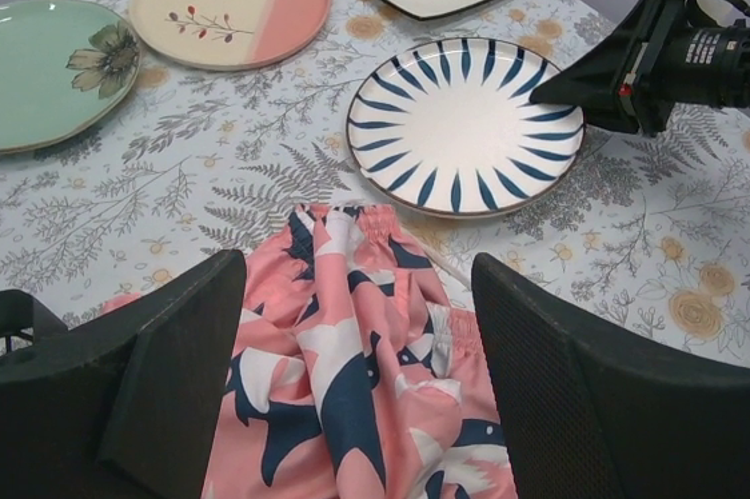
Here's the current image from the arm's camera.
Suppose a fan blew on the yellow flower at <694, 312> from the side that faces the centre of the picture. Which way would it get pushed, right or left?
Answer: Right
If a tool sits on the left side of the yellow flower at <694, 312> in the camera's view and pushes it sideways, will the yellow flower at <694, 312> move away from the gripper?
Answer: Yes
